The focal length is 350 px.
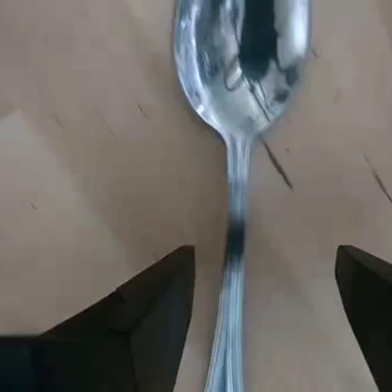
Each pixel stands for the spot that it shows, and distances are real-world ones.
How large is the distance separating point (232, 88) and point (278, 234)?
0.154 feet

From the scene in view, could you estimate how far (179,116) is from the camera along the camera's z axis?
105 millimetres

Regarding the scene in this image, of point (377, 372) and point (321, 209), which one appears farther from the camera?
point (321, 209)

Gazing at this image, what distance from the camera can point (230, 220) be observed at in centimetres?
10.9

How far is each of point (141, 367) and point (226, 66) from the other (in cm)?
7.9

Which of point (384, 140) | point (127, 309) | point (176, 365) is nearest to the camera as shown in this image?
point (127, 309)

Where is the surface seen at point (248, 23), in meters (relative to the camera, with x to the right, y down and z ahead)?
(0.015, -0.049, 0.098)

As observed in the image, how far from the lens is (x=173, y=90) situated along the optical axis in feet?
0.342

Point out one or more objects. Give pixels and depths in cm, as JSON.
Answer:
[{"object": "silver spoon", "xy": [239, 99], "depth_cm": 10.2}]

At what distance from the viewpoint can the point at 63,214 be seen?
10.7cm

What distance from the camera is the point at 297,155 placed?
0.354 feet

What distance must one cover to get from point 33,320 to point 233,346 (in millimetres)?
62

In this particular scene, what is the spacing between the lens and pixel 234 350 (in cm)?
11.3

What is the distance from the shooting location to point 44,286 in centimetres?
10.8

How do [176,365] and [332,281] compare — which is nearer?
[176,365]

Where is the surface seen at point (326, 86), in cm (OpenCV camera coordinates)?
(4.1, -3.4, 10.6)

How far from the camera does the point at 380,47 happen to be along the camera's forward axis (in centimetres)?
10.6
